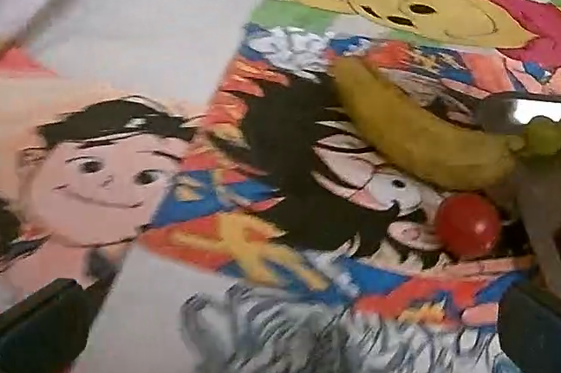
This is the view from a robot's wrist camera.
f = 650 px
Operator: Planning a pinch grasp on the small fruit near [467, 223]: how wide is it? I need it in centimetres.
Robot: 3.1cm.
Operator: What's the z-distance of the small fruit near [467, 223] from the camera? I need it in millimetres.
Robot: 275mm.
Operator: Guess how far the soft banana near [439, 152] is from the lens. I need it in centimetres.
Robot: 31.1cm.
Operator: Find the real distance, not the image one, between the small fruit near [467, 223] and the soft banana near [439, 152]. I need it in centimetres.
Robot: 4.7cm.
